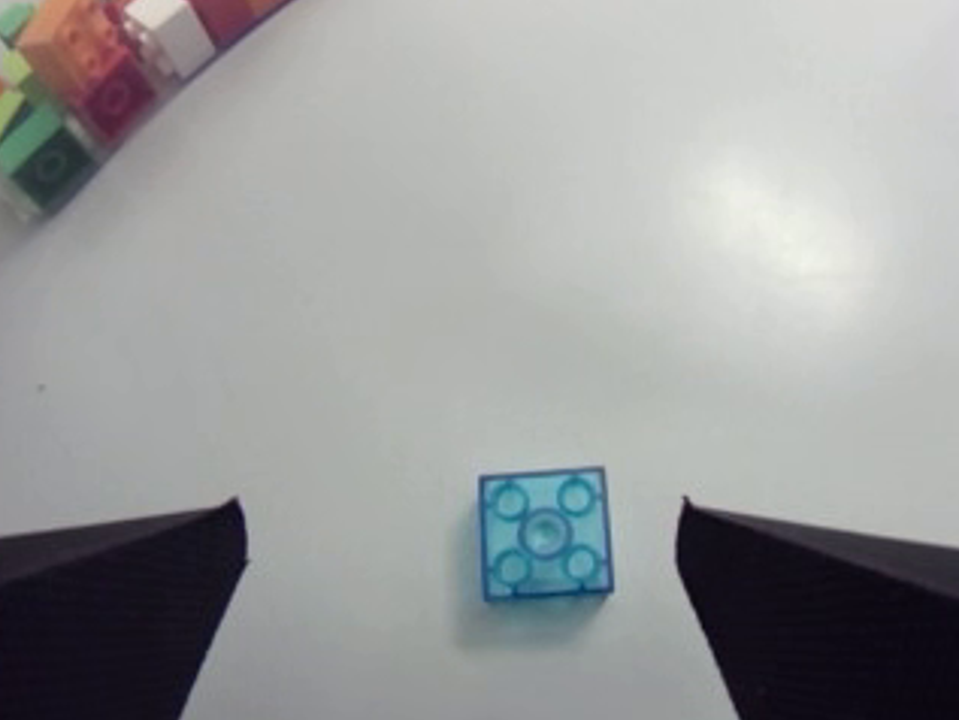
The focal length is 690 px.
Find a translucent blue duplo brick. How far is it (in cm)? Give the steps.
Pixel: (543, 506)
Opposite edges: (482, 538), (609, 530)
Apparent span = sqrt((609 - 482)**2 + (538 - 530)**2) = 127 px
Actual span ~ 3.1 cm
Distance from the camera = focal length * actual span / apparent span = 690 * 3.1 / 127 = 16.8 cm
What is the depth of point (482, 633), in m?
0.169
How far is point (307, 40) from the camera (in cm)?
26.3
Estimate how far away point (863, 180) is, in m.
0.204
